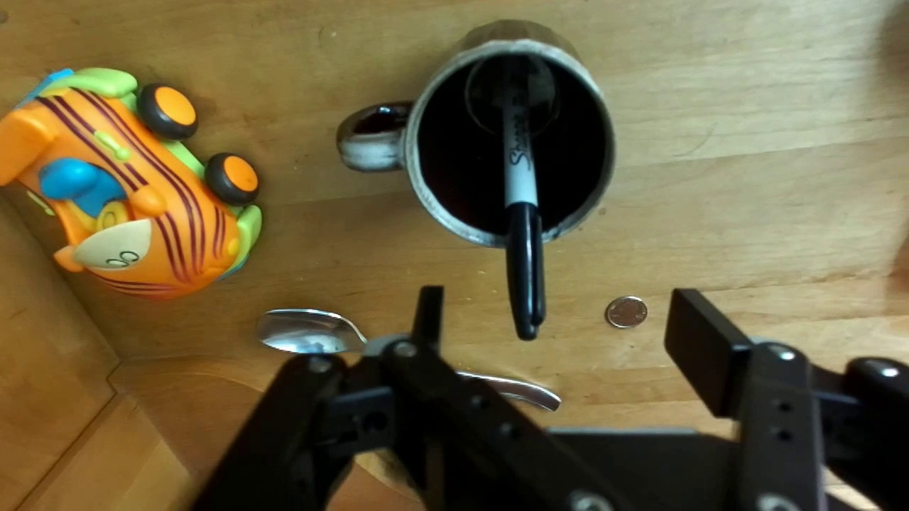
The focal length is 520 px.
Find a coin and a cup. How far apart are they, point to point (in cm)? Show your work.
Coin: at (626, 311), depth ≈ 31.9 cm
Cup: at (606, 152), depth ≈ 18.1 cm
Difference across the image ≈ 8.7 cm
Depth difference = 31.9 − 18.1 = 13.8 cm
Distance = √(difference across the image² + depth difference²) = √(8.7² + 13.8²) = 16.3 cm
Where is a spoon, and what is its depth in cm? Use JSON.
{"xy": [307, 332], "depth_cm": 33.0}
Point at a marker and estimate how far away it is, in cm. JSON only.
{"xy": [520, 166], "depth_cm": 20.0}
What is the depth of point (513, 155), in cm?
20.2
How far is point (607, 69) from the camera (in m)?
0.245
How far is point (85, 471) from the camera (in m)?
0.338
